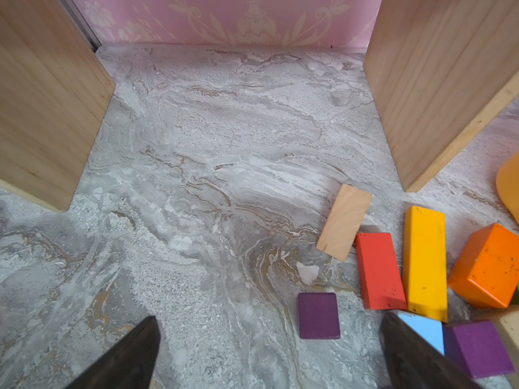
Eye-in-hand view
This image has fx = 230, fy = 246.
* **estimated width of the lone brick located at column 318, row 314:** 3.1 cm
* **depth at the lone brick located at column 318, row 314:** 16.9 cm
